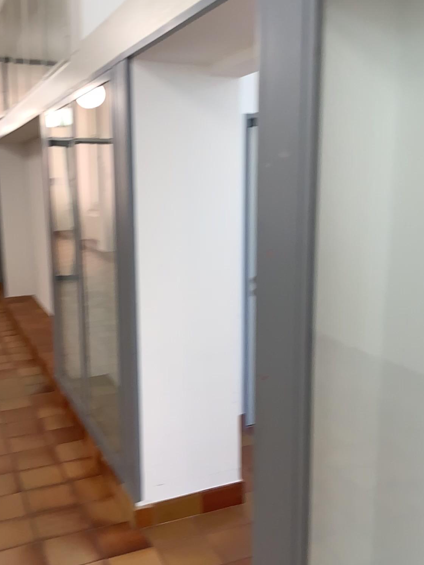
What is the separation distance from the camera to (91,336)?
3858 millimetres

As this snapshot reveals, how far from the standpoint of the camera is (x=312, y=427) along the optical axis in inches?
67.8

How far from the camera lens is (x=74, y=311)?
430 cm

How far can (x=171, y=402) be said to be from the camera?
9.50 feet

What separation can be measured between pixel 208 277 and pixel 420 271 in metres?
1.35

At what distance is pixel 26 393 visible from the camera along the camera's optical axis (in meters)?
4.67

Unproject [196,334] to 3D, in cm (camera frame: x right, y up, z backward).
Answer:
(-7, -25, -289)

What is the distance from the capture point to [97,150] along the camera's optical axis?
4.21 meters

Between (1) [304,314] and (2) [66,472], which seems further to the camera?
(2) [66,472]

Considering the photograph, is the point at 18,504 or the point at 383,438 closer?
the point at 383,438

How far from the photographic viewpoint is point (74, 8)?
11.2ft

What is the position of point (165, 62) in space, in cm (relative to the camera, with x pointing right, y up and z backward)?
(-20, 94, -259)

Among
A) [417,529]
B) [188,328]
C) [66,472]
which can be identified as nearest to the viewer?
[417,529]

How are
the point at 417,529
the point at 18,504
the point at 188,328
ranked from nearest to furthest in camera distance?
the point at 417,529 < the point at 188,328 < the point at 18,504

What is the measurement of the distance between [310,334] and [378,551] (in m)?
0.78

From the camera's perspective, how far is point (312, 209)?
5.09ft

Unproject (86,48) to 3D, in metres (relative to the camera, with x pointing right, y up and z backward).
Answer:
(-0.64, 1.19, -3.05)

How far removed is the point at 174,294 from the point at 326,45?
149 centimetres

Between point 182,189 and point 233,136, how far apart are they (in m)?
0.35

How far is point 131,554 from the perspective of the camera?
2666 millimetres

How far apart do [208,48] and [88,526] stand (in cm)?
223

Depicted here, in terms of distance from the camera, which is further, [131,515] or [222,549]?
[131,515]

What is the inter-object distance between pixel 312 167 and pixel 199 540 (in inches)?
77.7
